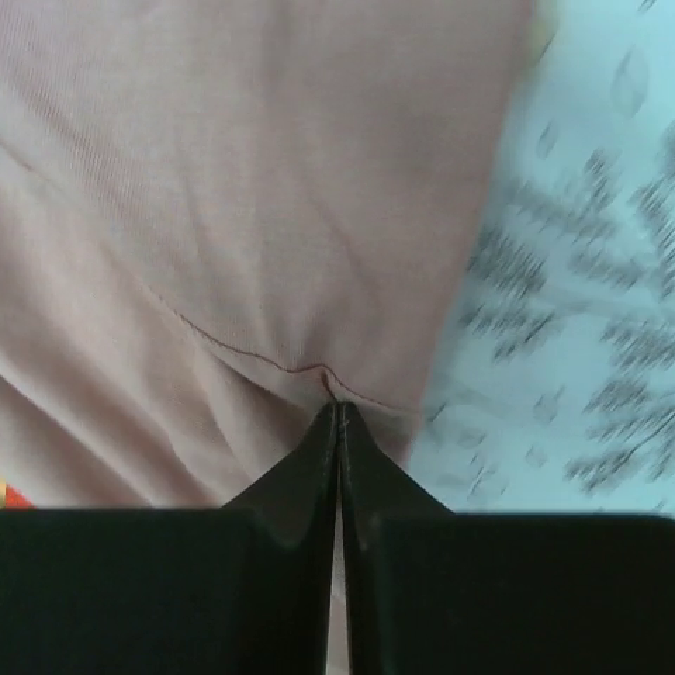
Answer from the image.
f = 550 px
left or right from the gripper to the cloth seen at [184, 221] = left
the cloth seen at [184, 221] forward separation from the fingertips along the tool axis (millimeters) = 23
